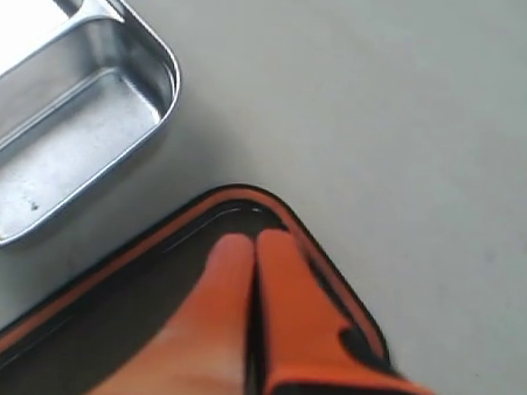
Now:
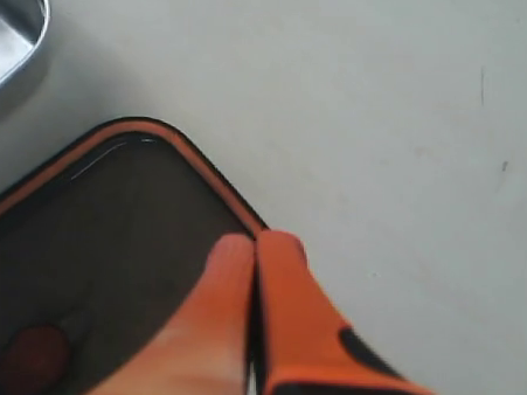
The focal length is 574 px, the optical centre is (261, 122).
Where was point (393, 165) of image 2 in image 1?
[502, 255]
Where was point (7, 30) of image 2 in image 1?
[134, 95]
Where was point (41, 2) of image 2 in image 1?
[172, 74]
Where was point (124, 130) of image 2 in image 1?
[234, 197]
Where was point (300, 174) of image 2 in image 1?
[404, 256]
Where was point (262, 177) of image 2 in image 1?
[364, 254]
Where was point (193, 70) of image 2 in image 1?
[301, 142]
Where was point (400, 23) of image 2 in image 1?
[512, 108]
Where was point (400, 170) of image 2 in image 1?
[509, 261]
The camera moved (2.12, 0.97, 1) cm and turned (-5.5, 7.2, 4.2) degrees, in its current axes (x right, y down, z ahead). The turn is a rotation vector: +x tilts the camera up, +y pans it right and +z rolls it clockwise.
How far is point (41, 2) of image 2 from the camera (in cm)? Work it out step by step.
In image 1: (172, 74)
Lens distortion: small
Without the rotation = (172, 74) rotated by (5.5, -7.2, -4.2) degrees = (89, 25)
Disparity in x = 89 - 41 = 48 px
Pixels from centre = 89 - 261 = -172 px
Depth = (focal length * move right - pixels from centre * move ahead) / disparity = (574 * 2.12 - (-172) * 1) / 48 = (1216.88 - (-172)) / 48 = 1388.88 / 48 = 28.9 cm
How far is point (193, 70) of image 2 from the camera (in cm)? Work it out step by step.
In image 1: (301, 142)
Lens distortion: small
Without the rotation = (301, 142) rotated by (5.5, -7.2, -4.2) degrees = (228, 86)
Disparity in x = 228 - 193 = 35 px
Pixels from centre = 228 - 261 = -33 px
Depth = (focal length * move right - pixels from centre * move ahead) / disparity = (574 * 2.12 - (-33) * 1) / 35 = (1216.88 - (-33)) / 35 = 1249.88 / 35 = 35.7 cm
